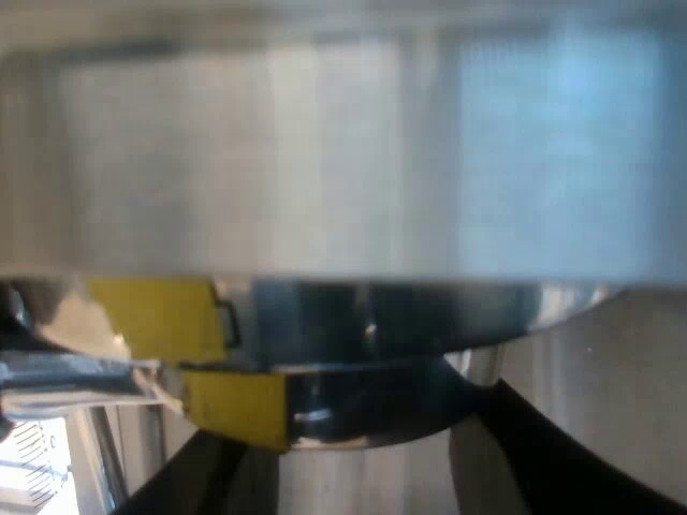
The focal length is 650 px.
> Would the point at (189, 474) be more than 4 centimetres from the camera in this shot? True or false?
True
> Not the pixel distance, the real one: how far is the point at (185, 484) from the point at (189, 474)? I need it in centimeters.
0.2 centimetres
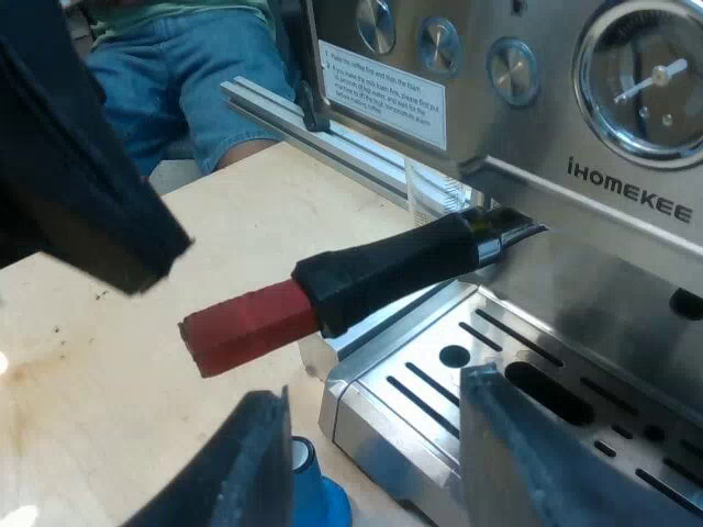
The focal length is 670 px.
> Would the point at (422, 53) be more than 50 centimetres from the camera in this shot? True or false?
False
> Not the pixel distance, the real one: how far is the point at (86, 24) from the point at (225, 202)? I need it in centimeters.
91.0 centimetres
